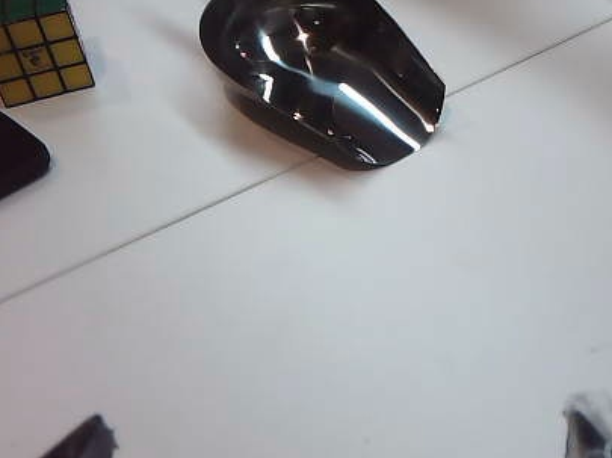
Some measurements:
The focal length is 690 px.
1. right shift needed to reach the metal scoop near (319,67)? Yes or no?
no
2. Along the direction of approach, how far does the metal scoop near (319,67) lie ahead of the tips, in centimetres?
34.4 centimetres
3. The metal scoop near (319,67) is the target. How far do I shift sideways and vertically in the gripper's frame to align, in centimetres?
left 5.4 centimetres; down 10.2 centimetres
